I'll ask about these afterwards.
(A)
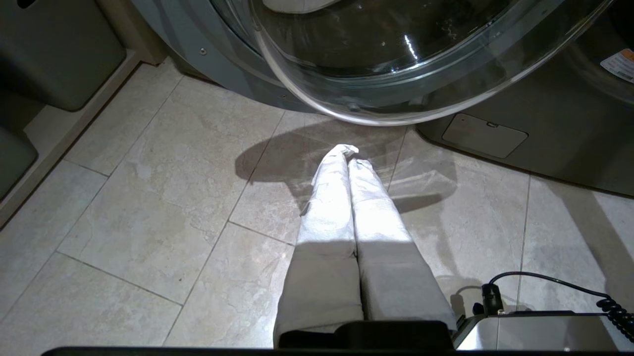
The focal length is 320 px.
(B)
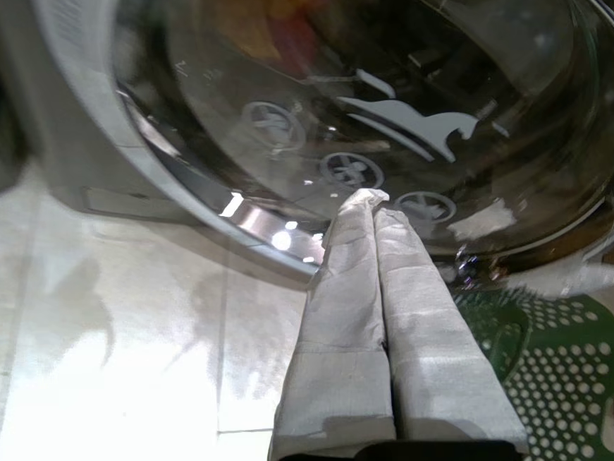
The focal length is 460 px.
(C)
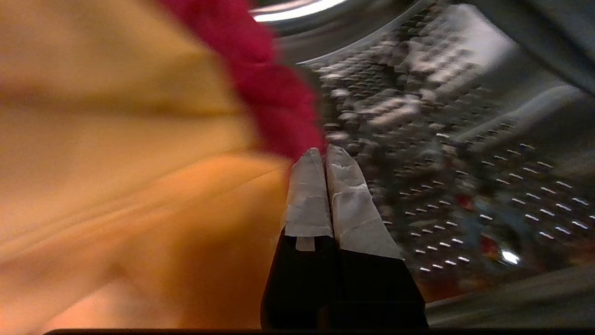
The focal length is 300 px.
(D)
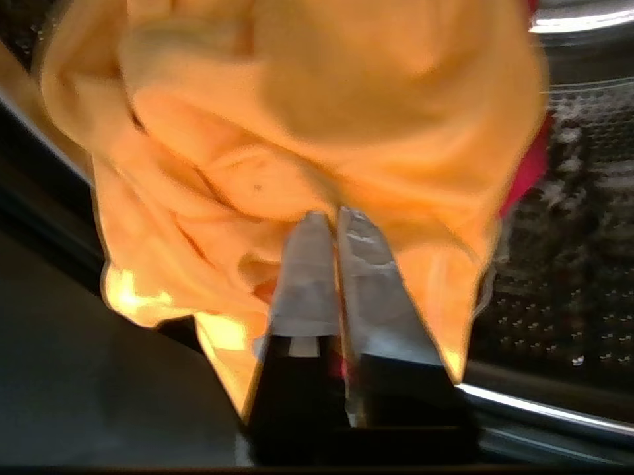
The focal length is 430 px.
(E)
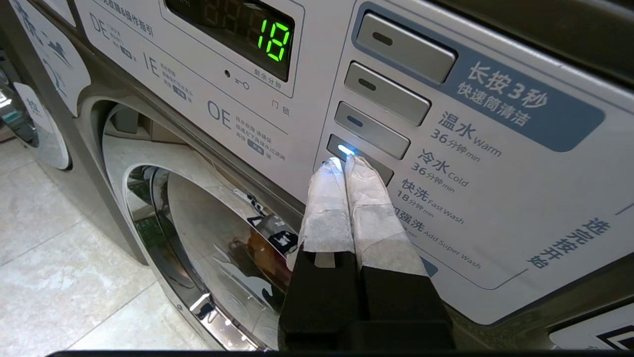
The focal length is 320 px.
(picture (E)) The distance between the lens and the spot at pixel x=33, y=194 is 1.080 metres.
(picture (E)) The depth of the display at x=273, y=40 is 0.123 metres.
